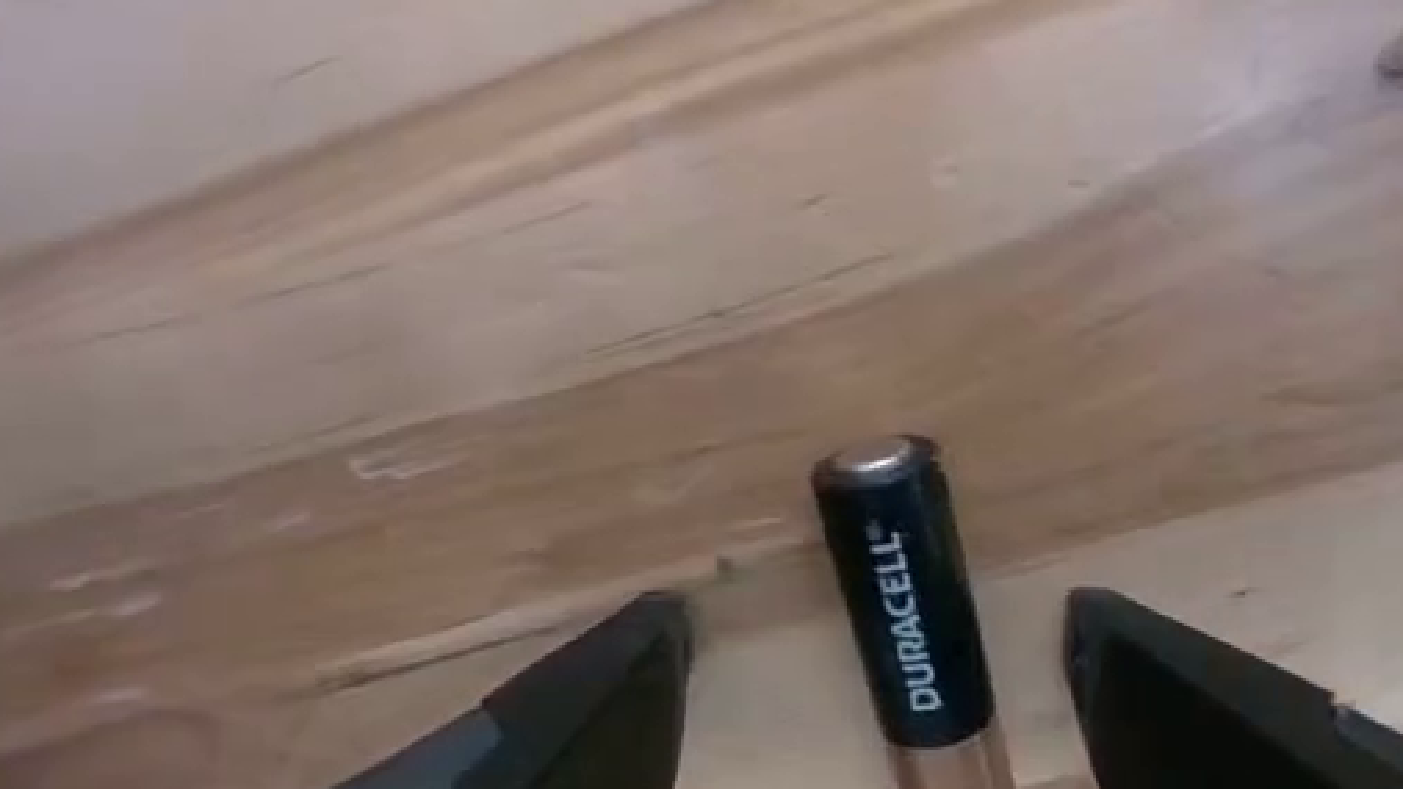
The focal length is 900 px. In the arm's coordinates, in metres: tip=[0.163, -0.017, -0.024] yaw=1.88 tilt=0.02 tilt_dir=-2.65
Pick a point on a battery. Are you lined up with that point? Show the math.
Battery: at (878, 483)
Spot straight below the gripper: (891, 634)
Offset right in the image: about -0.003 m
Offset up in the image: about 0.024 m
Image right, in the arm's axes = (cos(yaw), sin(yaw)) = (cos(1.88), sin(1.88)) = (-0.304, 0.953)
Image up, in the arm's axes = (-sin(yaw), cos(yaw)) = (-0.953, -0.304)
Move = offset right * image right + offset up * image up = -0.003 * (-0.304, 0.953) + 0.024 * (-0.953, -0.304) = (-0.022, -0.010) m
Target = tip + move = (0.163, -0.017) + (-0.022, -0.010) = (0.141, -0.027) m
Length of the move = sqrt((-0.022)^2 + (-0.010)^2) = 0.024 m
Lined up (within 0.02 m)? 0.024 >= 0.02, so no
